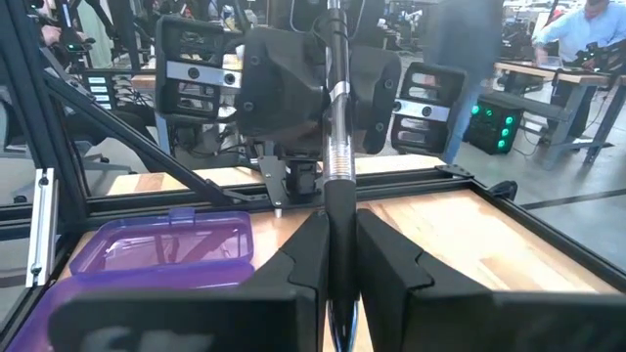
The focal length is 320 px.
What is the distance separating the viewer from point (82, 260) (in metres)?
0.394

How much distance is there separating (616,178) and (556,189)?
30.55 inches

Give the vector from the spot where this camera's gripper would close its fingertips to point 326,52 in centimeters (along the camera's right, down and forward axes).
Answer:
(-0.4, -7.0, 2.3)

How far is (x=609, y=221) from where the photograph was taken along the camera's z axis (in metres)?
2.126

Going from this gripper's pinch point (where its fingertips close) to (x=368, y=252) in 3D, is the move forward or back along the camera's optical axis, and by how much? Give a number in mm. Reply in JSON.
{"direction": "back", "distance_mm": 25}

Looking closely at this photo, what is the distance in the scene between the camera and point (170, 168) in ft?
1.599

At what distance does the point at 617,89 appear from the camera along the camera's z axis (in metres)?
2.827

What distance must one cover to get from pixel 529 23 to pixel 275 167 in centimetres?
367.5

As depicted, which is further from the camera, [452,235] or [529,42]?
[529,42]

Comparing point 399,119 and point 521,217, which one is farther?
point 521,217

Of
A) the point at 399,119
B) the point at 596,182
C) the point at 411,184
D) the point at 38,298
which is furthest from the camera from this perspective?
the point at 596,182

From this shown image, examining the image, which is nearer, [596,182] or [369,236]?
[369,236]

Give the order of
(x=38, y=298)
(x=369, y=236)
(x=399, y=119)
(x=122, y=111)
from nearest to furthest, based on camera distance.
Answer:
(x=369, y=236), (x=399, y=119), (x=38, y=298), (x=122, y=111)

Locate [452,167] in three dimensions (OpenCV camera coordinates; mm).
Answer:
(318, -18, 714)

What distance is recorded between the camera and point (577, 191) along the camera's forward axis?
2.494 meters

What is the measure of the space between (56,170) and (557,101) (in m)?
3.558

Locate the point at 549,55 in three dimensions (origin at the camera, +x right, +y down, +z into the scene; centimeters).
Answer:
(222.0, -112.3, 293.2)

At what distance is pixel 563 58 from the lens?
9.228 feet

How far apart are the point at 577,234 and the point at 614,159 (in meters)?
1.860

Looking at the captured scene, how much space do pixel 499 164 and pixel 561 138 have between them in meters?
0.542

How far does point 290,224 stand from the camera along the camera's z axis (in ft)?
1.728

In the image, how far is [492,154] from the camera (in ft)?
10.219

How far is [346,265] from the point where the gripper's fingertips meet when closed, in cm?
1.6

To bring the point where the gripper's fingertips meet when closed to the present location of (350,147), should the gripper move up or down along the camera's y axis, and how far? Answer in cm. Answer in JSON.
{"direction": "up", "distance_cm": 2.9}

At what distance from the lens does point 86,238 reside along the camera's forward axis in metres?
0.471

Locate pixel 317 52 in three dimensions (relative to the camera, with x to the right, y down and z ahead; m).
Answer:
(0.003, -0.053, 0.136)

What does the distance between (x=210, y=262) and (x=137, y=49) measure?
170.1 cm
